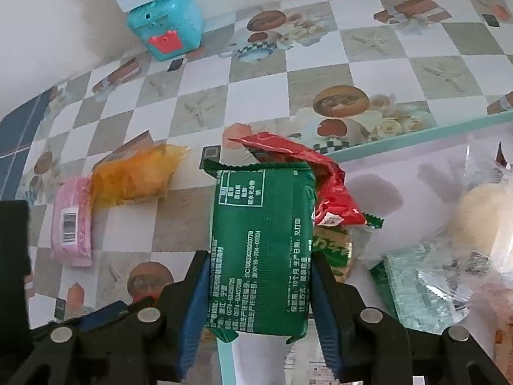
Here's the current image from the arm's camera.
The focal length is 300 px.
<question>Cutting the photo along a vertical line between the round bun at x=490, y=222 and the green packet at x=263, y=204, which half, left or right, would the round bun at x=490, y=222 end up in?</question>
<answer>right</answer>
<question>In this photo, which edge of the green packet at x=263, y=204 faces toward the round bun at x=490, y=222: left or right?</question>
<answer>right</answer>
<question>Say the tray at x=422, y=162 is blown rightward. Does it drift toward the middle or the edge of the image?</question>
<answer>the edge</answer>
